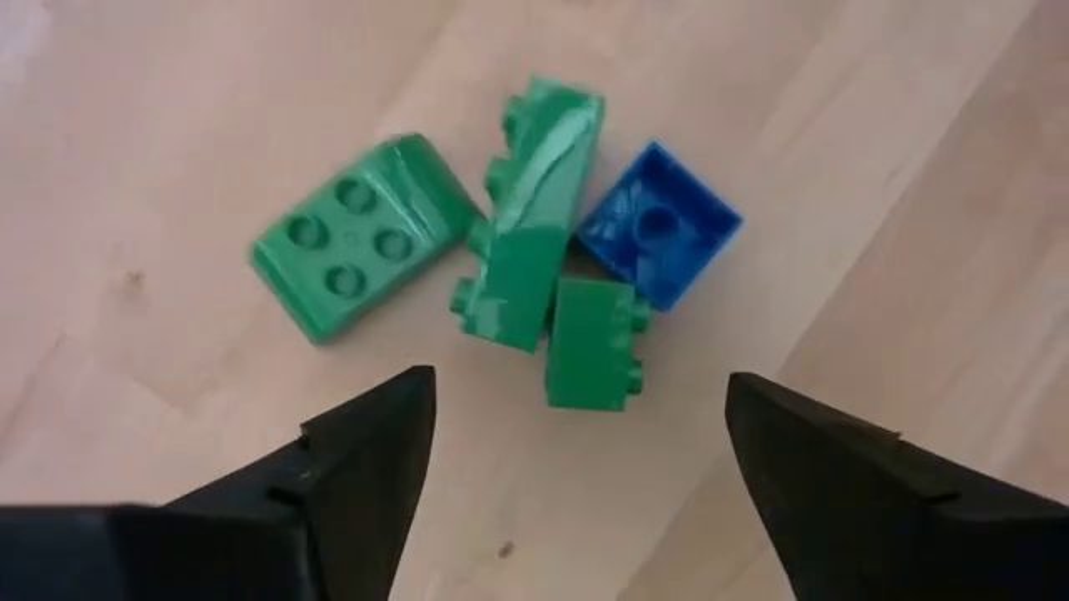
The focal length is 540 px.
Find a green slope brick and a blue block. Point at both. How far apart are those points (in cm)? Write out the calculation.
Green slope brick: pixel (552, 124), depth ≈ 12.4 cm
Blue block: pixel (662, 224), depth ≈ 13.9 cm
Difference in the image plane ≈ 3.5 cm
Depth difference = 13.9 − 12.4 = 1.5 cm
Straight-line distance = √(difference in the image plane² + depth difference²) = √(3.5² + 1.5²) = 3.8 cm
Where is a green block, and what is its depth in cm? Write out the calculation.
Location: (376, 224)
Opposite edges: (280, 298), (448, 169)
Apparent size = √((448 − 280)² + (298 − 169)²) = 212 px
Actual size ≈ 5.6 cm
Depth = focal length × actual size ÷ apparent size = 540 × 5.6 ÷ 212 = 14.3 cm
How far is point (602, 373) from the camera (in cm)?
13.3
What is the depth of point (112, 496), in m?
0.16
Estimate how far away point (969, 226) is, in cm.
15.8
